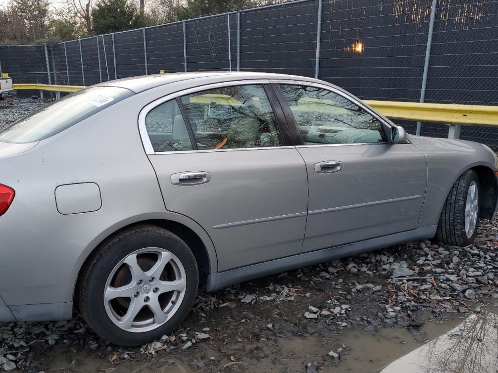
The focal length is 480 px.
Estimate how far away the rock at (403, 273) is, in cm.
397.5
